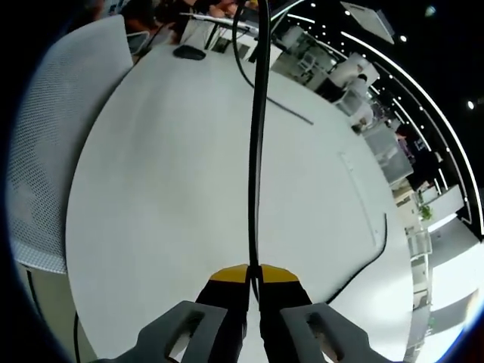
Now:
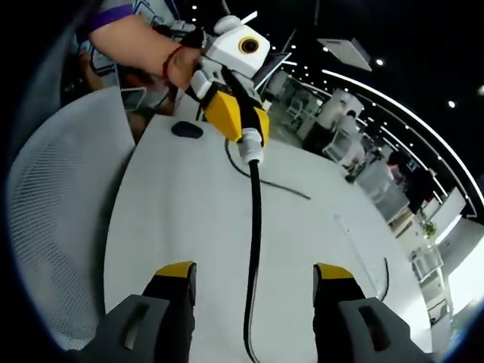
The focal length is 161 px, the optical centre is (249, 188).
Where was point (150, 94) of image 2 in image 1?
[152, 37]
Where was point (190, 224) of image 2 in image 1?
[179, 120]
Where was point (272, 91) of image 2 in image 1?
[285, 44]
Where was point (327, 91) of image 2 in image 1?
[344, 53]
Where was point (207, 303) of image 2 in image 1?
[182, 201]
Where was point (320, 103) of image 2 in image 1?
[334, 63]
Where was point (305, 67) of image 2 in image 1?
[323, 26]
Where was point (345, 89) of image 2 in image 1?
[363, 55]
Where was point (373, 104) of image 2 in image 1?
[390, 76]
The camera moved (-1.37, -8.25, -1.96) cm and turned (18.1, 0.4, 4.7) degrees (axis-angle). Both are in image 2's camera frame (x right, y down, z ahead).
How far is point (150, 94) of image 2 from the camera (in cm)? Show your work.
Match in image 1: (152, 37)
Lens distortion: too large to triangulate
Estimated depth: about 103.5 cm
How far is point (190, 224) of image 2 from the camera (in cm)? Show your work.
Match in image 1: (179, 120)
Lens distortion: too large to triangulate
Estimated depth: about 24.8 cm
